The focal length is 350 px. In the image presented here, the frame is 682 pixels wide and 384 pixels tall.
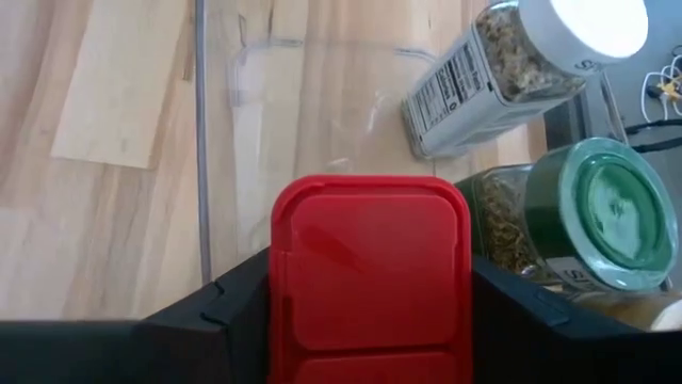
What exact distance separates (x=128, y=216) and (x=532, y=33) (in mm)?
186

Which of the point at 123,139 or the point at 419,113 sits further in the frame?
the point at 419,113

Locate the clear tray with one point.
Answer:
[218, 160]

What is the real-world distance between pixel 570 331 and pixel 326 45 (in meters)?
0.202

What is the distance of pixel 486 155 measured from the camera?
0.231 m

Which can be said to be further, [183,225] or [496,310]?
[183,225]

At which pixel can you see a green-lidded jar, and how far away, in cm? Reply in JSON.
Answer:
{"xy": [581, 218], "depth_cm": 9.8}

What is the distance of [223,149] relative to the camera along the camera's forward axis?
18.2 centimetres

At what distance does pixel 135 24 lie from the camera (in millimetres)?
184

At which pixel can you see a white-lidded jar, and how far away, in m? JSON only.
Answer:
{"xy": [501, 69], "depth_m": 0.138}

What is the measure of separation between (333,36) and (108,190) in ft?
0.505

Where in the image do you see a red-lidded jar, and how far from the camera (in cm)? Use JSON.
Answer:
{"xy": [367, 278], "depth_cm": 7.2}

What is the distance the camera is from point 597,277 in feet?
0.310

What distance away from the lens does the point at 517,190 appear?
0.117 meters

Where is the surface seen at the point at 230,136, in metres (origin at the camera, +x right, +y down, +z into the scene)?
(-0.057, -0.031, 0.185)

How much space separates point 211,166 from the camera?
7.02 inches

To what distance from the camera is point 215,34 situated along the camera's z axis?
0.643 feet

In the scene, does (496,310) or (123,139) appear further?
(123,139)

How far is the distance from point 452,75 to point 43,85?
19.6cm

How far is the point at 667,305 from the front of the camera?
91 millimetres

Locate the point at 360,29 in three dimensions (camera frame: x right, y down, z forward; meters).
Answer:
(0.015, -0.108, 0.226)
